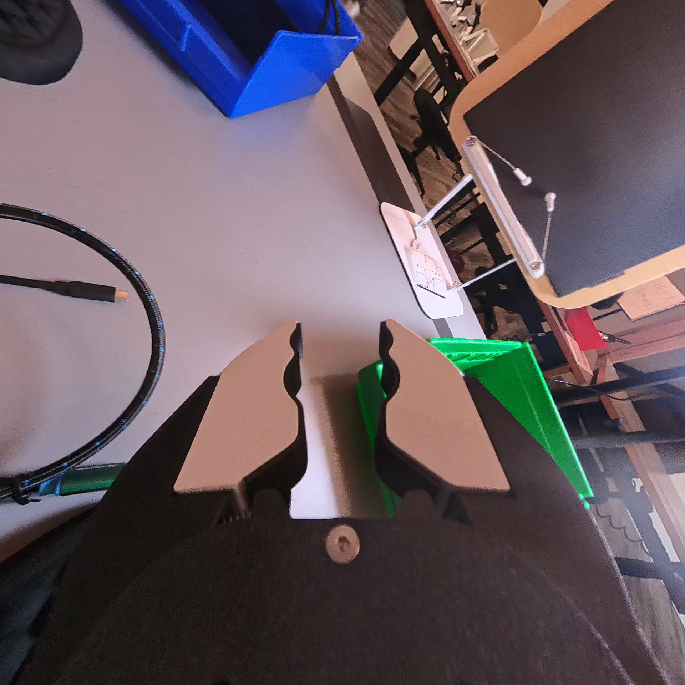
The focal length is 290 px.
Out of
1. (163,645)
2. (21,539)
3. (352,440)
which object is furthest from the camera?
(352,440)

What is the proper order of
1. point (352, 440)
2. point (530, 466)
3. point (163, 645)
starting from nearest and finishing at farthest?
point (163, 645) → point (530, 466) → point (352, 440)

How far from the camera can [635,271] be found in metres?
0.357

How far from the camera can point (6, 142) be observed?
18.3 cm

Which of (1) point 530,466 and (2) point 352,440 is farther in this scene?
(2) point 352,440

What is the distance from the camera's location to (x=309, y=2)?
0.430 metres

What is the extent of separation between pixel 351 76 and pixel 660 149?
59.7 centimetres

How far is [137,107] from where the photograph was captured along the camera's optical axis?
0.836ft

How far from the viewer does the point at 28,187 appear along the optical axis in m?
0.183

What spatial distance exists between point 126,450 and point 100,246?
11.4cm

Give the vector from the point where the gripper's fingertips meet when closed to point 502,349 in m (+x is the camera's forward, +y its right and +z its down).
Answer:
(0.245, 0.217, 0.018)

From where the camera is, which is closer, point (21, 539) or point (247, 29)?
point (21, 539)

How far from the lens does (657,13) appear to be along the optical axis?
31.5 cm

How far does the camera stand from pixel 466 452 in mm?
69

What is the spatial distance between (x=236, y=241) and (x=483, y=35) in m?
2.306

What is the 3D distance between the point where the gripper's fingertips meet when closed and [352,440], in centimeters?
17.2

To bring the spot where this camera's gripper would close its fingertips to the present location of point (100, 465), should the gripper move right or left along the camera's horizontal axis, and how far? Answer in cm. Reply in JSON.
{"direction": "left", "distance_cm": 13.2}

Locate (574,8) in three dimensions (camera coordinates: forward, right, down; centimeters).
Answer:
(34.0, 27.5, -39.6)

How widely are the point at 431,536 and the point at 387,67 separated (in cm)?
521.9

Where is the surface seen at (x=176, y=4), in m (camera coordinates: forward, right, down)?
(0.261, -0.151, -0.307)

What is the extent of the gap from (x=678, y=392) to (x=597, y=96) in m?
2.401

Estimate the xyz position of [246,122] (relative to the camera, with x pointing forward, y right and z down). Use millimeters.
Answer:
(347, -116, -266)

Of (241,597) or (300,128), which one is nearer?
(241,597)

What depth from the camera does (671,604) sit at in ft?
11.027

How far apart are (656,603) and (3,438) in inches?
210.63

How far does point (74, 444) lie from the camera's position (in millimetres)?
155

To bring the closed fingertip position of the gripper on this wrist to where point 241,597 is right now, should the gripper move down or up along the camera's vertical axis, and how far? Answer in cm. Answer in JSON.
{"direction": "down", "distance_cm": 4.7}
